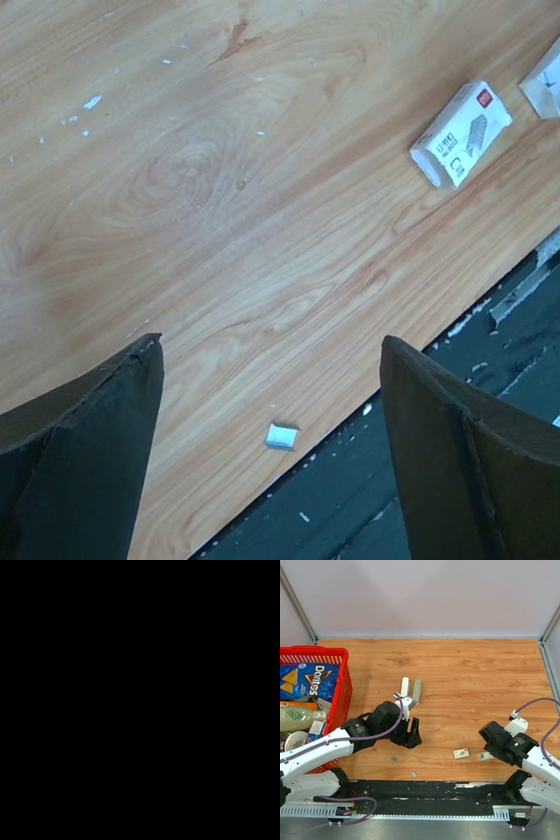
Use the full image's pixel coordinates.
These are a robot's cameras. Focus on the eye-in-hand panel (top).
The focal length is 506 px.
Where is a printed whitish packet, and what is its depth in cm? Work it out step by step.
Pixel: (463, 131)
Edges: (426, 177), (496, 93)
Size in the image = sqrt((496 - 426)^2 + (177 - 93)^2) = 109 px
Physical size ≈ 5.9 cm
Distance = focal length * physical size / size in the image = 506 * 5.9 / 109 = 27.4 cm
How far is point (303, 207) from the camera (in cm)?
26.3
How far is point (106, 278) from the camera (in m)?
0.23
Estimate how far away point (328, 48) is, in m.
0.26
